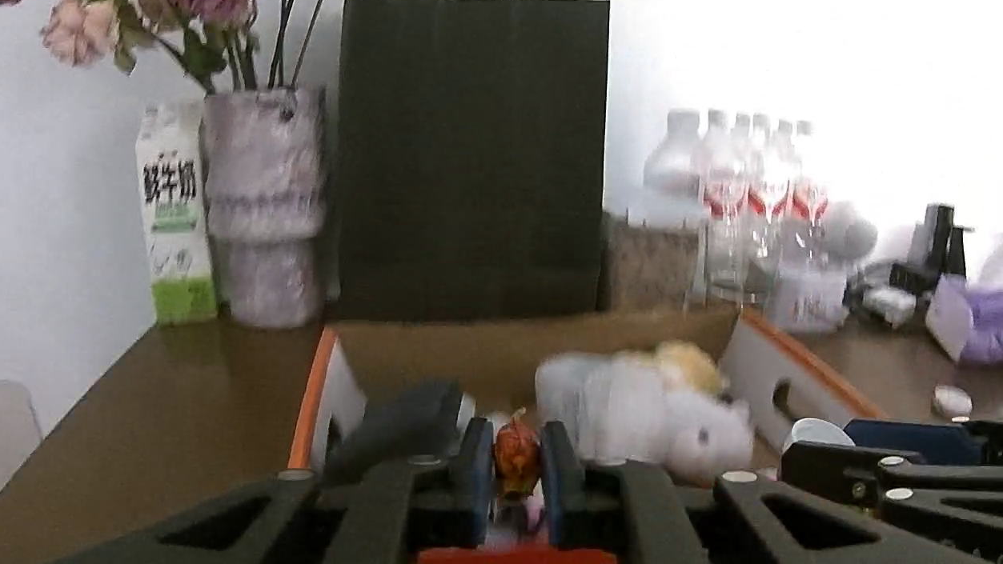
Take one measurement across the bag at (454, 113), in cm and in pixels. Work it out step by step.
Real size ~ 24.8 cm
Opposite edges: (340, 110), (604, 119)
Size in pixels = sqrt((604 - 340)**2 + (119 - 110)**2) = 264 px
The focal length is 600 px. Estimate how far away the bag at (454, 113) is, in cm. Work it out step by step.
Depth = focal length * real size / size in pixels = 600 * 24.8 / 264 = 56.4 cm
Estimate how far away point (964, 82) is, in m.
0.676
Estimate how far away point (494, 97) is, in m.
0.534
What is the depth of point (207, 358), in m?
0.510
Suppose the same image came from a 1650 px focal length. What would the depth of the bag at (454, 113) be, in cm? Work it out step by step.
Depth = focal length * real size / size in pixels = 1650 * 24.8 / 264 = 155.0 cm
